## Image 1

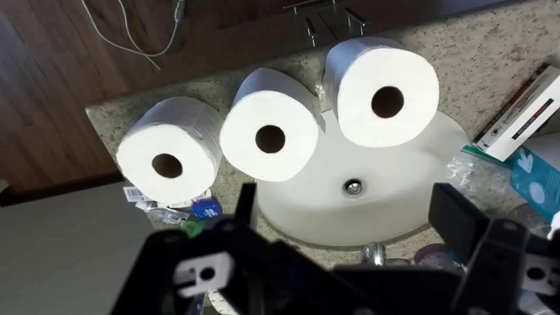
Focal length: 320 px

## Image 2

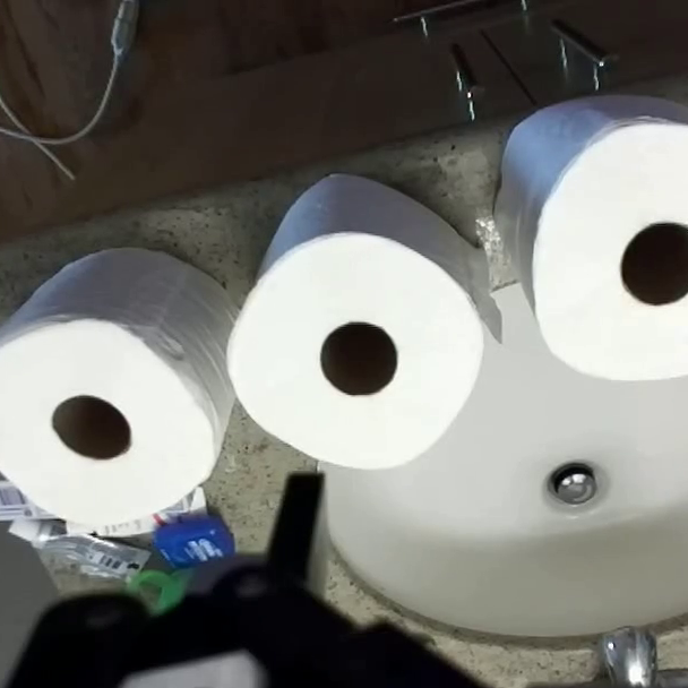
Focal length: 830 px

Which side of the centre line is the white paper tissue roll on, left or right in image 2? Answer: Left.
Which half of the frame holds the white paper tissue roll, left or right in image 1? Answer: Left.
